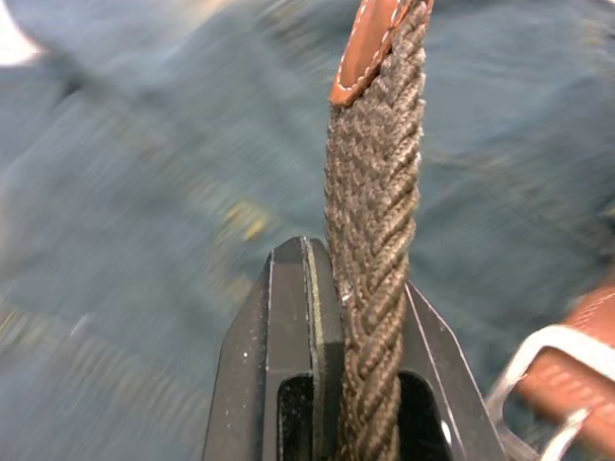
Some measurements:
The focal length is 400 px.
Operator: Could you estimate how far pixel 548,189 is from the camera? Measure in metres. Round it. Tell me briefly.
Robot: Around 0.19 metres.
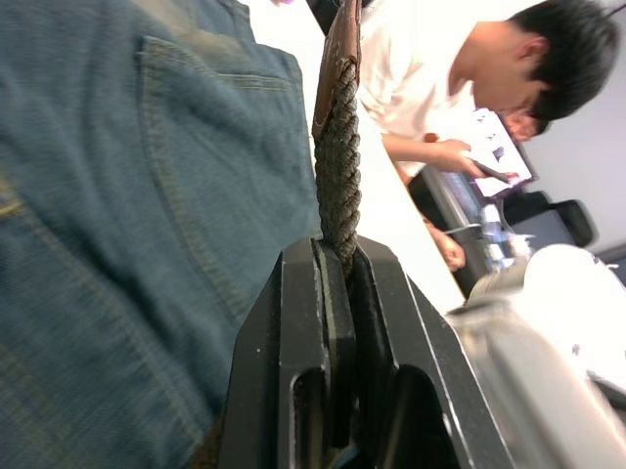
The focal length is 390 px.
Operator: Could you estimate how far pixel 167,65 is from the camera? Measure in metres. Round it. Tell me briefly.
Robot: Around 0.20 metres.
